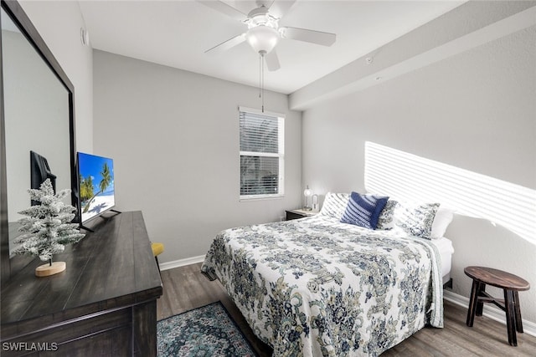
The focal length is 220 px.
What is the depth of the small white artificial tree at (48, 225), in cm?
77.5
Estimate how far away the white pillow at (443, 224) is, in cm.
225.6
